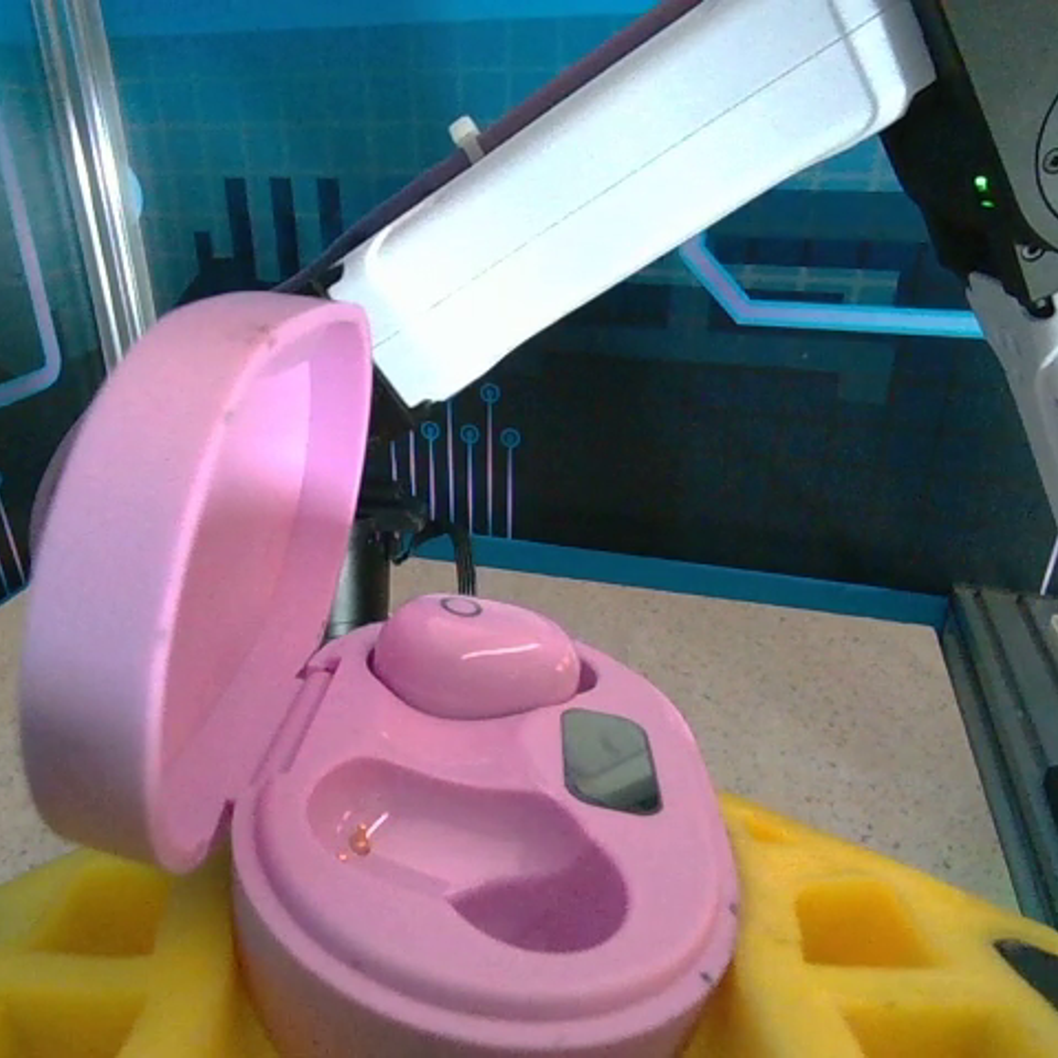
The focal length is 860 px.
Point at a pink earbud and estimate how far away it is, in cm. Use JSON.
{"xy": [459, 655], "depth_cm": 8.0}
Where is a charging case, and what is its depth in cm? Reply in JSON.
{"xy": [499, 880], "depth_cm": 6.4}
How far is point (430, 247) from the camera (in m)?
0.26
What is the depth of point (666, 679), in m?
0.58
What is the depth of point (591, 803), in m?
0.07
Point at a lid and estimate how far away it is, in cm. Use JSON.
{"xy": [219, 386], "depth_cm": 4.8}
